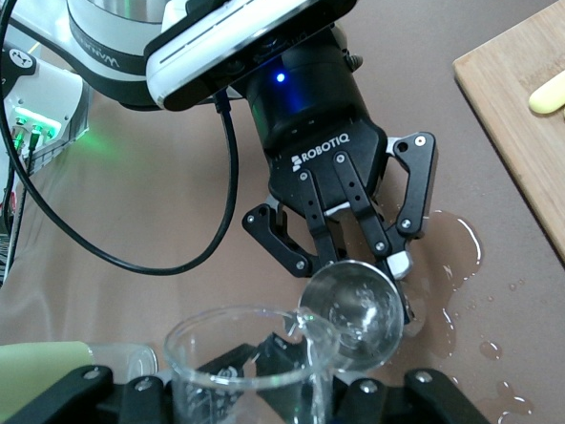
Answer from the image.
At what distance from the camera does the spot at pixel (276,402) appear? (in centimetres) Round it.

9 cm.

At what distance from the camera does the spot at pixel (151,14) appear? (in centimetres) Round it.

22 cm.

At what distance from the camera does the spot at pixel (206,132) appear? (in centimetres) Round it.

53 cm.

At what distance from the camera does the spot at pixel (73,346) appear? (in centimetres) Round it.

38 cm.

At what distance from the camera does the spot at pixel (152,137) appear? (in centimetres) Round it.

60 cm.

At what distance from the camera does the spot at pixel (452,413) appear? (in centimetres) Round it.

9 cm.

